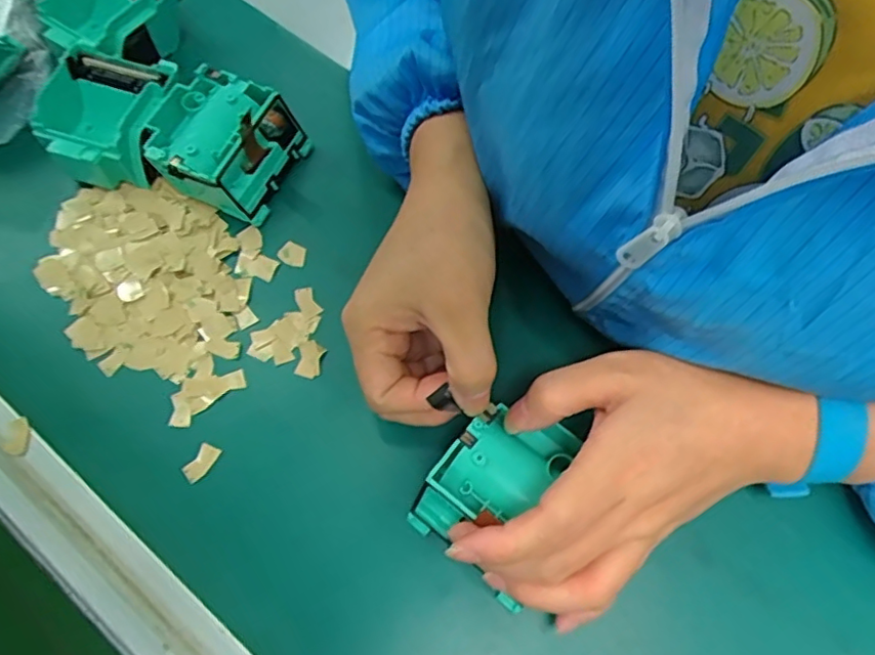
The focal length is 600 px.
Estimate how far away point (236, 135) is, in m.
0.348
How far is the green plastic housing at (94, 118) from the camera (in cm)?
36.9
